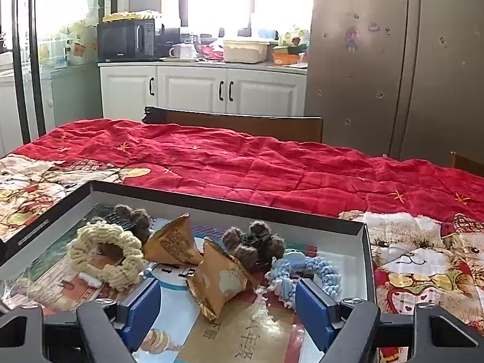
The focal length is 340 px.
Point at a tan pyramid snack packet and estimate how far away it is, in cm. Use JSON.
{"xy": [220, 278], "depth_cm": 25.6}
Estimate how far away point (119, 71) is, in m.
2.00
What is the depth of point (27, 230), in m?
0.30
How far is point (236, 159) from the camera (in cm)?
54.2
